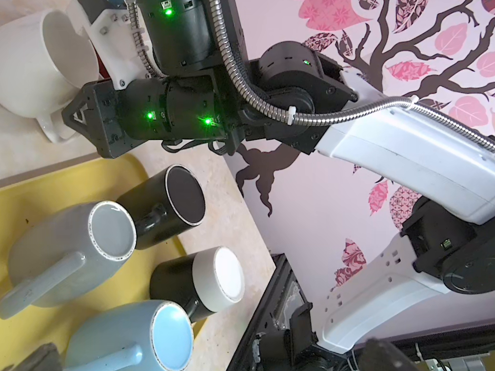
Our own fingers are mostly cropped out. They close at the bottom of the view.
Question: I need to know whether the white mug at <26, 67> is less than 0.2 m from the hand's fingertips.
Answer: No

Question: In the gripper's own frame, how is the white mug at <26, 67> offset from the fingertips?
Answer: 0.182 m to the left, 0.041 m up, 0.268 m forward

